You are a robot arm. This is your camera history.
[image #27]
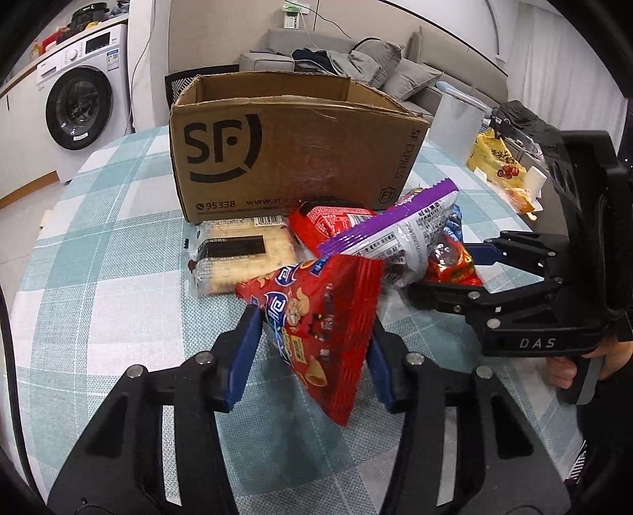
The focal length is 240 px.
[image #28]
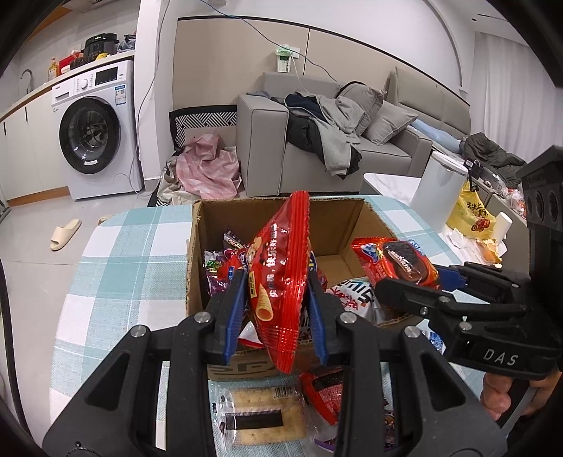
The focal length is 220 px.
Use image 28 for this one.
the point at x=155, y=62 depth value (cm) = 89.5
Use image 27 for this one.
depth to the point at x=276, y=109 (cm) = 15.3
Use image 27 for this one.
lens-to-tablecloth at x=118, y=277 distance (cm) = 16.3
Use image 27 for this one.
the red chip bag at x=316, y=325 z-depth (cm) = 10.1
